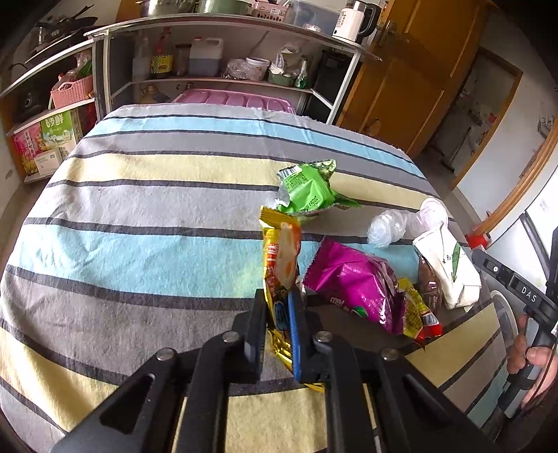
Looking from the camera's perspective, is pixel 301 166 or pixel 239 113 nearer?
pixel 301 166

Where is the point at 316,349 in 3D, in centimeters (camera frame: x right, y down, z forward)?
(1.6, 4.2, 7.3)

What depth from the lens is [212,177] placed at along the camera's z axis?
0.180 m

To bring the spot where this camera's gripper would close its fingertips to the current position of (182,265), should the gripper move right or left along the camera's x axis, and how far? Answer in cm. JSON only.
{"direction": "left", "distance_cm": 5.9}

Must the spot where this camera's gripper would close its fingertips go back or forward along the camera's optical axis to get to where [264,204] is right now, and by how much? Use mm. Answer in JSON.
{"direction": "forward", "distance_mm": 45}

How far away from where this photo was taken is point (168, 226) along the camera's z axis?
0.458ft

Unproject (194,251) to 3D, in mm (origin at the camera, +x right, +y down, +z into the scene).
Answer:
(-53, 8, 134)

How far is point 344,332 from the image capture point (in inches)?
4.94

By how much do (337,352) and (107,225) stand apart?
0.549ft

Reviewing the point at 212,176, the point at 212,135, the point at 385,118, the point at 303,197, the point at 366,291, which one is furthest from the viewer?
the point at 385,118

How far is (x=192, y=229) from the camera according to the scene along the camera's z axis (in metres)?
0.144

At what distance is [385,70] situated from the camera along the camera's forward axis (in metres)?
0.723

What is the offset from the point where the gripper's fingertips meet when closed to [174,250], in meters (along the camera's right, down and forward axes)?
(-0.066, -0.028, 0.000)

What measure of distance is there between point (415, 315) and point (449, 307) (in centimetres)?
8.2

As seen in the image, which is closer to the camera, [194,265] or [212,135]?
[194,265]

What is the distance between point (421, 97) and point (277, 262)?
144.3 cm

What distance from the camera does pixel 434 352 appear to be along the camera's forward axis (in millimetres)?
127

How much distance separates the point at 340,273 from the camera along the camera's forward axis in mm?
123

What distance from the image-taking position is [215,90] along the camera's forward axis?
0.835m

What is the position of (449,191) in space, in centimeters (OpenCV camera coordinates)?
(195.0, -54.3, 179.5)

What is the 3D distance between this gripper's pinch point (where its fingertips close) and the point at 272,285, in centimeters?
2.3

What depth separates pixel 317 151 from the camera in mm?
256

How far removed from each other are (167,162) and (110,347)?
0.549 ft

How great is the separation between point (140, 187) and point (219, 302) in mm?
121

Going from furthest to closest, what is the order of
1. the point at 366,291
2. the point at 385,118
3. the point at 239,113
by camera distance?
1. the point at 385,118
2. the point at 239,113
3. the point at 366,291

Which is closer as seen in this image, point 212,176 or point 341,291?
point 341,291

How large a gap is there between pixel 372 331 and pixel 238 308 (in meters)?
0.093
